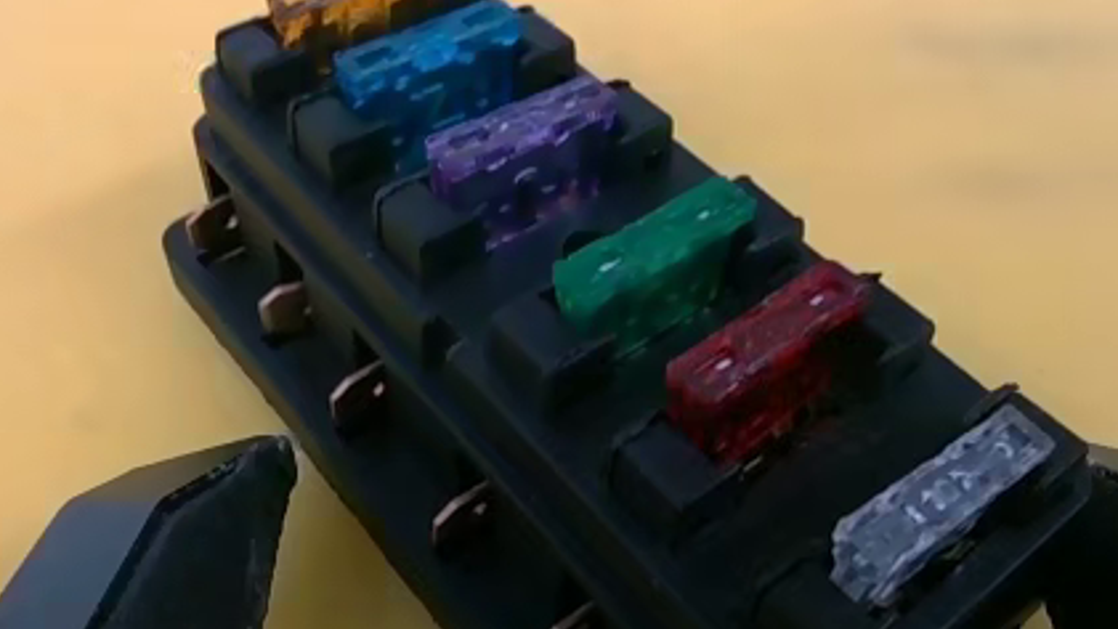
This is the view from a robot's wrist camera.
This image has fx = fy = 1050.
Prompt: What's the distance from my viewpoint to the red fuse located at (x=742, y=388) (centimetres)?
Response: It's 8 centimetres away.

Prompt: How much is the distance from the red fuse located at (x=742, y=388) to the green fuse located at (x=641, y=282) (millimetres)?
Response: They're about 14 millimetres apart.

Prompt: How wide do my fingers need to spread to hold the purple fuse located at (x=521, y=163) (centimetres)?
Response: Around 1 centimetre across.

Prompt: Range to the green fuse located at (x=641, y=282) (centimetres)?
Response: Roughly 9 centimetres from the viewpoint.

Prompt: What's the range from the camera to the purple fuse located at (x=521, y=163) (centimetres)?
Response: Around 10 centimetres.

